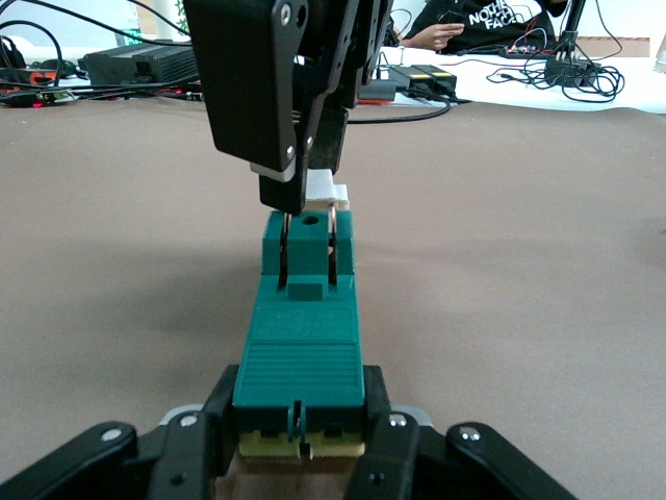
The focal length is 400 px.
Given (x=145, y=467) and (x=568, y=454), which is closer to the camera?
(x=145, y=467)

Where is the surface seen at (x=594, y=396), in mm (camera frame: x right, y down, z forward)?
(108, 59, 166)

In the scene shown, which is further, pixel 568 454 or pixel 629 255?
pixel 629 255

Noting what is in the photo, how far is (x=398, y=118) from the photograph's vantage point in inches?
20.06

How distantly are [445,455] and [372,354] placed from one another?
0.079 meters

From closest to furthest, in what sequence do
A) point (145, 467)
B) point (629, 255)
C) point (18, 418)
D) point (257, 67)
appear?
point (145, 467)
point (257, 67)
point (18, 418)
point (629, 255)

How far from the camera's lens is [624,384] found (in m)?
0.171

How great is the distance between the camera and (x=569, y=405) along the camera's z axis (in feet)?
0.532

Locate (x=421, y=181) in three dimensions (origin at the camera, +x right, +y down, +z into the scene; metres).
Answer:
(0.075, -0.064, 0.353)

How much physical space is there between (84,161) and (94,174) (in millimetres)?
41

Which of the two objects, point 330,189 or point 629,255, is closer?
point 330,189

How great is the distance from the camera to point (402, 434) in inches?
4.34

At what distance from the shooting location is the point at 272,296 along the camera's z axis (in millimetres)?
170

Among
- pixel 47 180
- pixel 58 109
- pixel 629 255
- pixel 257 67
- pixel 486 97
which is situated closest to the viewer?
pixel 257 67

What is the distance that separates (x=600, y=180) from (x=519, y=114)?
0.747 feet

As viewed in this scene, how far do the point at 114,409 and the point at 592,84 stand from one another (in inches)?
35.06

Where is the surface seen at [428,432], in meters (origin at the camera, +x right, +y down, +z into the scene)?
(0.027, 0.053, 0.119)

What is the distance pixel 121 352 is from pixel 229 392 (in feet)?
0.260

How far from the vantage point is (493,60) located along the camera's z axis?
996 millimetres

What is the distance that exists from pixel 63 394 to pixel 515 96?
71.0 cm

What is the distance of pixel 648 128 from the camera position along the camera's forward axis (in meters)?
0.494

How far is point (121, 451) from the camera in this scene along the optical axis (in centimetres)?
10.3

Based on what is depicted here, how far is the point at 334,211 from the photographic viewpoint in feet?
0.647
